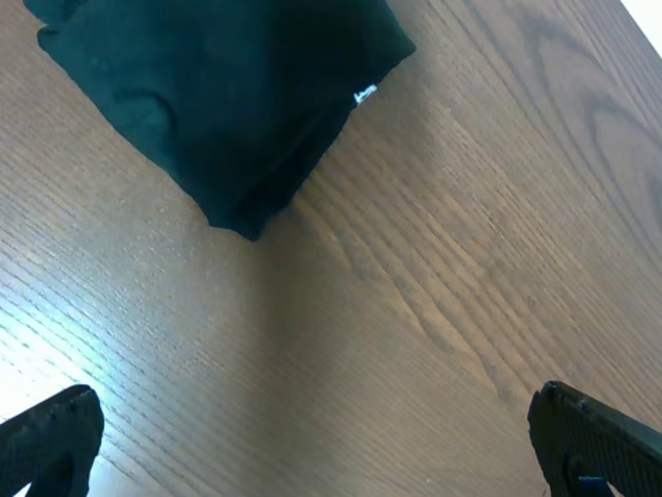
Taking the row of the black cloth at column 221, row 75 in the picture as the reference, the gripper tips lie below it.
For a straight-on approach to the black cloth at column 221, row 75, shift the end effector 5.2 centimetres left and 4.6 centimetres up.
